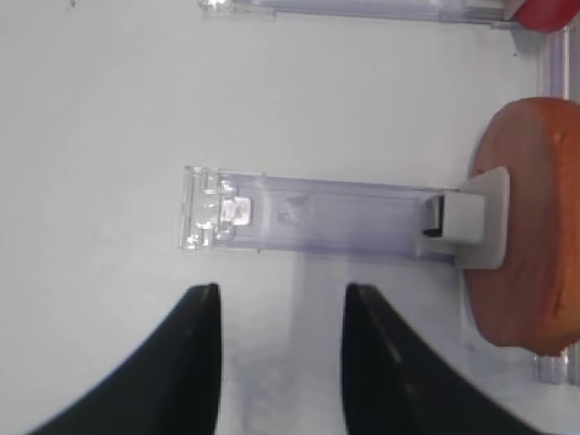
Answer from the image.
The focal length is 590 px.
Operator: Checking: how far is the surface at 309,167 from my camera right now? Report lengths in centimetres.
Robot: Depth: 27.7 cm.
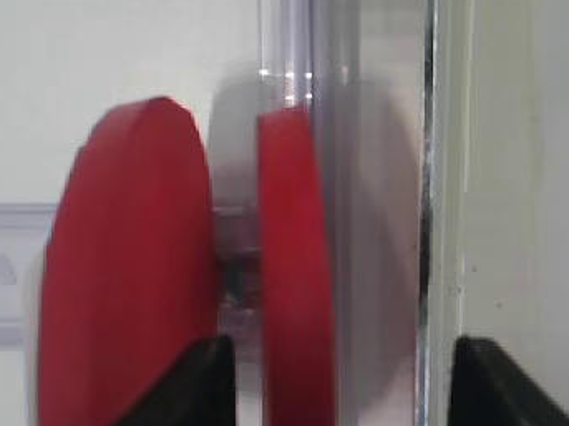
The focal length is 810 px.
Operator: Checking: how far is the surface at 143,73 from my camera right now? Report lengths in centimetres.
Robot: Depth: 18.6 cm.
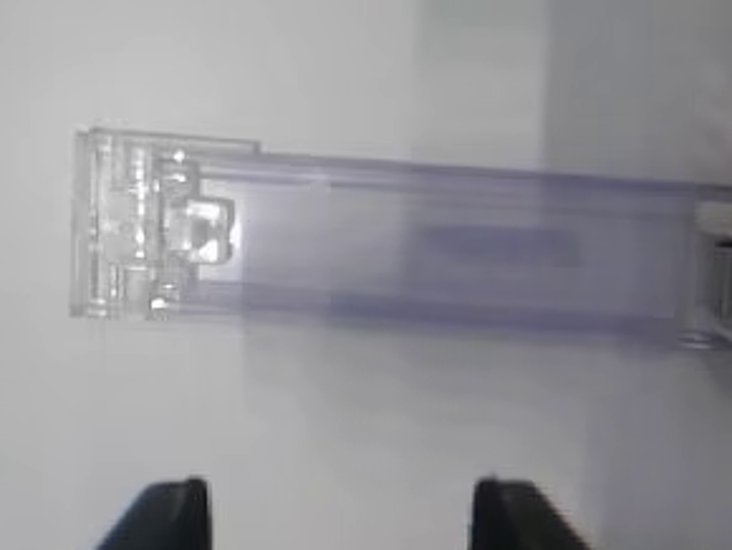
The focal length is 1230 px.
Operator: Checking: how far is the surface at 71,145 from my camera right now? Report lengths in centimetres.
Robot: Depth: 25.6 cm.
